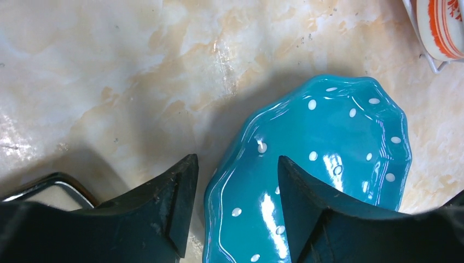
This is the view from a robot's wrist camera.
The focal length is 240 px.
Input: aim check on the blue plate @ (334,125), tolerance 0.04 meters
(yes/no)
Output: no
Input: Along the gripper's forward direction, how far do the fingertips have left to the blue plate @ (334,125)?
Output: about 4.1 centimeters
